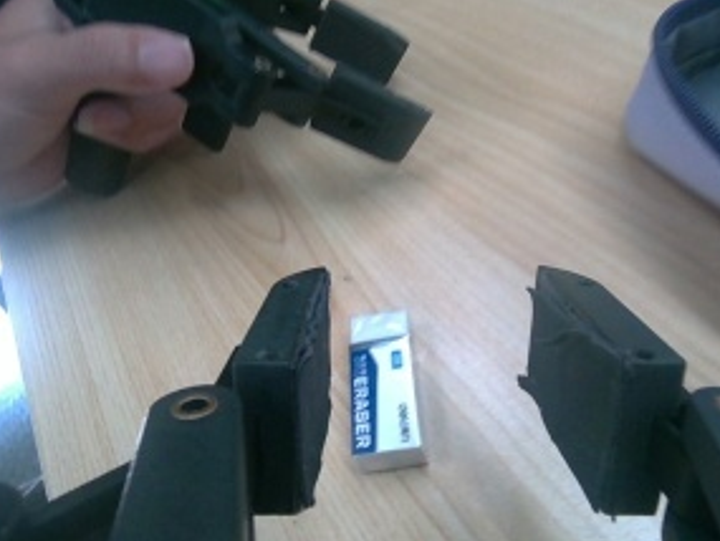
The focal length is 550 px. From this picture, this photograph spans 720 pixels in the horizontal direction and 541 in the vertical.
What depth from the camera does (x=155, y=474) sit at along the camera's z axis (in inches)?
2.28

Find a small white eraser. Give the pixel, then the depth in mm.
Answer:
(387, 388), 144 mm

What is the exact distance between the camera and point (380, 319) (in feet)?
0.523

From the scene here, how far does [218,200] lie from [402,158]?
0.080 meters

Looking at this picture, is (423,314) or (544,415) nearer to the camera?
(544,415)

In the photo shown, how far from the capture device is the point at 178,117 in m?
0.215

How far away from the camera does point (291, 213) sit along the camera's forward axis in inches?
8.52

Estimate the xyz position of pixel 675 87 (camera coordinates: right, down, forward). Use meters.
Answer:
(0.089, -0.052, 0.151)

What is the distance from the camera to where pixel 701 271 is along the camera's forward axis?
15.8 centimetres

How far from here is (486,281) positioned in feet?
0.569

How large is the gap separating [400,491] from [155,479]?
0.303ft

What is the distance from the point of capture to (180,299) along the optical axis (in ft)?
0.653

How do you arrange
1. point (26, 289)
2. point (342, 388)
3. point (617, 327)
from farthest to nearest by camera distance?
point (26, 289) > point (342, 388) > point (617, 327)

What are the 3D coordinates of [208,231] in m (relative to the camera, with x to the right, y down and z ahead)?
(-0.060, -0.015, 0.221)

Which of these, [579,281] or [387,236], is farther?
[387,236]

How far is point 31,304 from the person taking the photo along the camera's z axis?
215mm

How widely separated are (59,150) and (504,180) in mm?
175

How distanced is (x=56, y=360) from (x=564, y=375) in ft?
0.571
